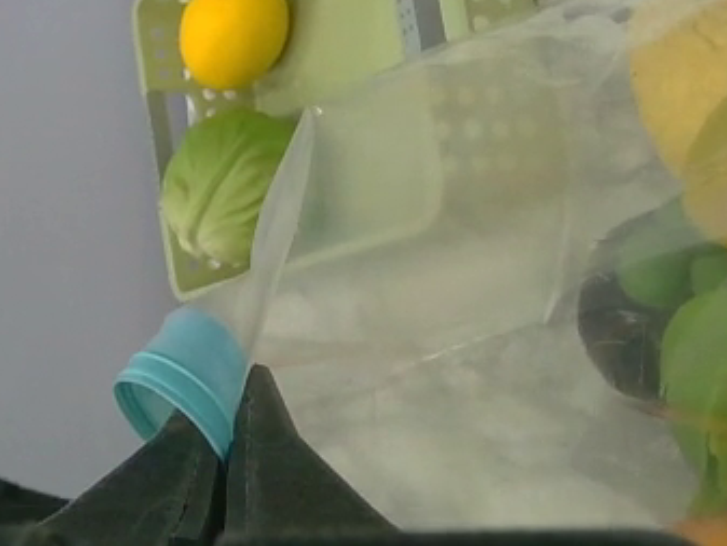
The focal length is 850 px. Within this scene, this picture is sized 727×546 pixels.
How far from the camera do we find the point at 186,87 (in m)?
0.57

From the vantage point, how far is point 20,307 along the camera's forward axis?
2.274 ft

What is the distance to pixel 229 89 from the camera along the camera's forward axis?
1.839 feet

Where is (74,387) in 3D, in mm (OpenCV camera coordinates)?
(-255, 101, 725)

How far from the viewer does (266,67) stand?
54.5 centimetres

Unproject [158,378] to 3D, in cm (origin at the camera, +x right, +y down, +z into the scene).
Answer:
(-2.8, 1.5, 11.5)

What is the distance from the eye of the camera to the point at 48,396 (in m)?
0.71

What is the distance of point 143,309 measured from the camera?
2.474ft

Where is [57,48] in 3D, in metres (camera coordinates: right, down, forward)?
(-0.261, -0.191, 0.696)

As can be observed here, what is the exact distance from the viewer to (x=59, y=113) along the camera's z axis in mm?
700

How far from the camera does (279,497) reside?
3.39 inches

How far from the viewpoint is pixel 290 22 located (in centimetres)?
54.5
